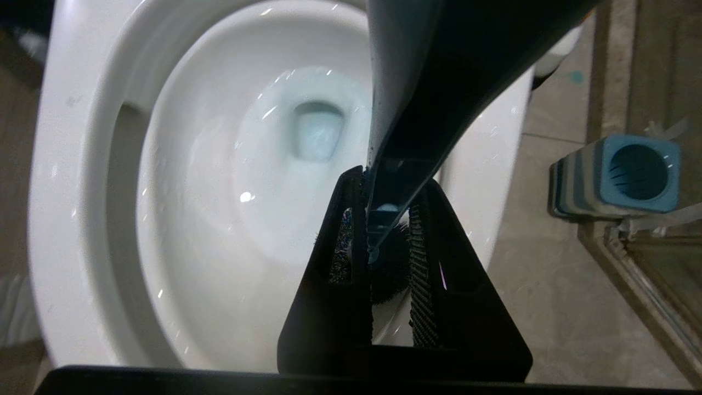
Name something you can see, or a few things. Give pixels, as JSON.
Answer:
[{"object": "toilet brush", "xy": [416, 83]}]

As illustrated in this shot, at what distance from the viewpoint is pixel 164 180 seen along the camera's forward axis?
33.8cm

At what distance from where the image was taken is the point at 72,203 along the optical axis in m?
0.281

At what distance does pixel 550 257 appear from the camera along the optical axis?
0.628m

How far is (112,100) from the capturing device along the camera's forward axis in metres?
0.304

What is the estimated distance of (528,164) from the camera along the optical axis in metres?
0.653

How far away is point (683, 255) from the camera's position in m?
0.505

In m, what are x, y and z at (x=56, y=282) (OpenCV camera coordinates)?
(-0.227, 0.067, 0.265)

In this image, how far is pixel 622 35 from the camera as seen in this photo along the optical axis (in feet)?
2.034

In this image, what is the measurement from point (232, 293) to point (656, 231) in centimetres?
60.0

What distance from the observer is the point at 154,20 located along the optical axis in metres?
0.325

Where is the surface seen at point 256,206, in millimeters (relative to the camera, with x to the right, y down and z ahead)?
(-114, 12, 416)

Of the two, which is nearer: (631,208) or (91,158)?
(91,158)

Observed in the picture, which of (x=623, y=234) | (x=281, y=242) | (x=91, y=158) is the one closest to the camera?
(x=91, y=158)

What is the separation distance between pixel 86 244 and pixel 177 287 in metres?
0.079

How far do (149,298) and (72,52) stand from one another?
0.217 metres

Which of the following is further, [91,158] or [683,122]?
[683,122]

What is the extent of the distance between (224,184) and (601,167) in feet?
1.709
